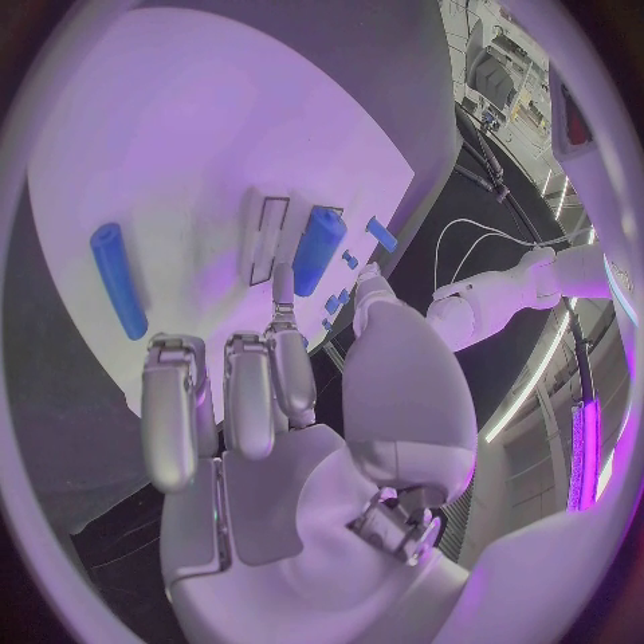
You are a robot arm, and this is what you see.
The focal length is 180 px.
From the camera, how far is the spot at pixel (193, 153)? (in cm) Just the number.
6
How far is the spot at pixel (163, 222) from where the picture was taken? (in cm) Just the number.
6
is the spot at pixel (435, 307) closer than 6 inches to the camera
No
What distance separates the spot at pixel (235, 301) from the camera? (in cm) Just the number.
14
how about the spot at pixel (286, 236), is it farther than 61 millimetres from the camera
Yes
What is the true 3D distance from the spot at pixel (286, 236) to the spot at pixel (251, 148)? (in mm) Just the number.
54
